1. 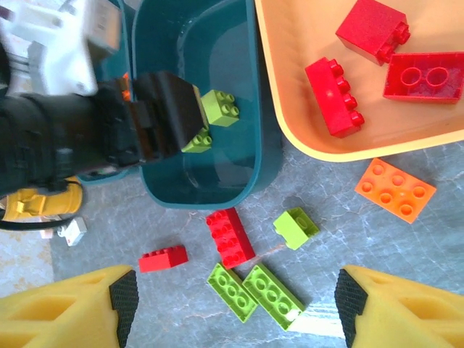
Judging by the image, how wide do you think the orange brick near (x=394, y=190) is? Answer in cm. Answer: around 3 cm
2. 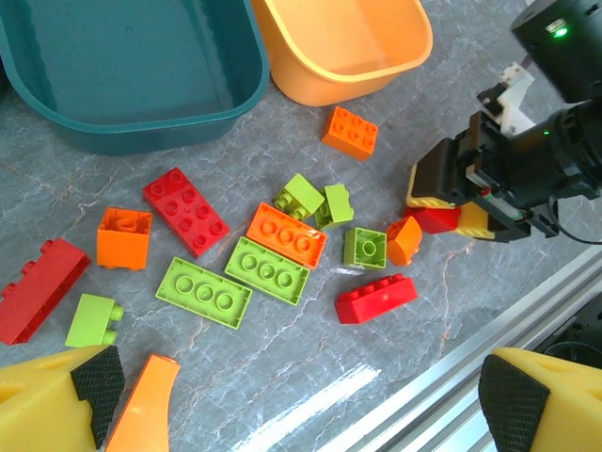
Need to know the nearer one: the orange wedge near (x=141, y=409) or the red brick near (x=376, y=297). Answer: the orange wedge
